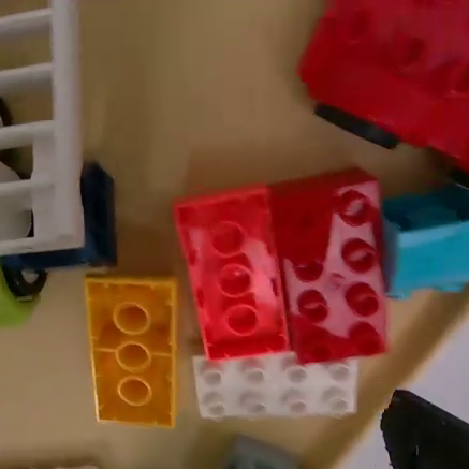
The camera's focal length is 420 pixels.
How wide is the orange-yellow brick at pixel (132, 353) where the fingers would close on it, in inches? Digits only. 1.3
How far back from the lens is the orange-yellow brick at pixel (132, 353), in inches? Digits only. 6.3
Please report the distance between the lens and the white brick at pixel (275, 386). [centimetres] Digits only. 17.2
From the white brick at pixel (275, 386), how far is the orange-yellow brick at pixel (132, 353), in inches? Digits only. 2.4
